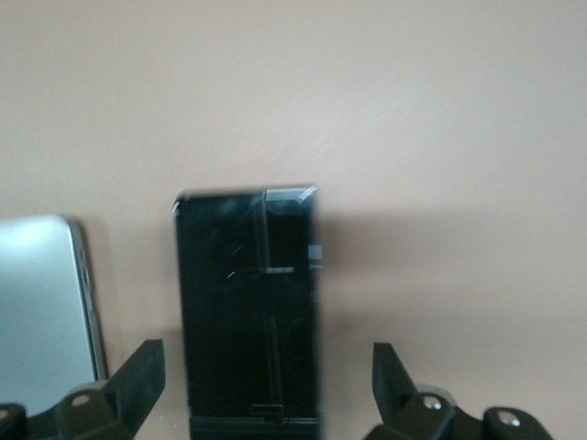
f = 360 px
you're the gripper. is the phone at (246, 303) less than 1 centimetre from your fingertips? no
